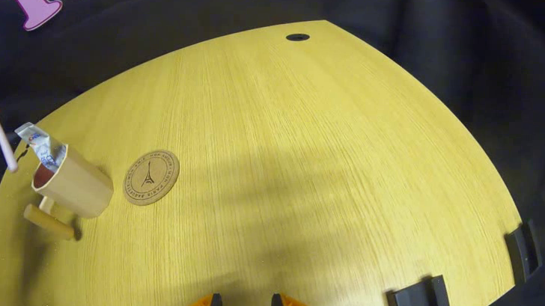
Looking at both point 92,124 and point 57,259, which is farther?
point 92,124

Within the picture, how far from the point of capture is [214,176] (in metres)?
0.290

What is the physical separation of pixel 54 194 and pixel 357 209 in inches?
14.42

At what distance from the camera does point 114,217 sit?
0.270 m

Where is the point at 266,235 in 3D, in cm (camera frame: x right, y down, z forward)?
(-0.5, 9.4, 23.0)

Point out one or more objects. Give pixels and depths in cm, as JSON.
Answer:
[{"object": "round coaster", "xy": [151, 176], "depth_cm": 30.4}, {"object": "toothpaste", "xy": [43, 145], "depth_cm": 20.3}, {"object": "cup", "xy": [72, 180], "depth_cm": 22.9}]

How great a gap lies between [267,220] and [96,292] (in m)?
0.252

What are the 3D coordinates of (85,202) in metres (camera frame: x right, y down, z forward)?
(-0.255, 0.067, 0.252)

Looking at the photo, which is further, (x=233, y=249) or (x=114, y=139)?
(x=114, y=139)

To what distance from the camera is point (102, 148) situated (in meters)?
0.373

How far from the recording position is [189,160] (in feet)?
1.029

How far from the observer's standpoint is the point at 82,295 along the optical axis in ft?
0.626

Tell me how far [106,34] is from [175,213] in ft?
1.857

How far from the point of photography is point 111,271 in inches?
8.47

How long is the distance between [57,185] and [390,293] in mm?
400

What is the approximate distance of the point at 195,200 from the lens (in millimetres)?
271

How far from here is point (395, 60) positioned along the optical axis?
567 millimetres

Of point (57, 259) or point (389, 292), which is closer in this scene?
point (389, 292)
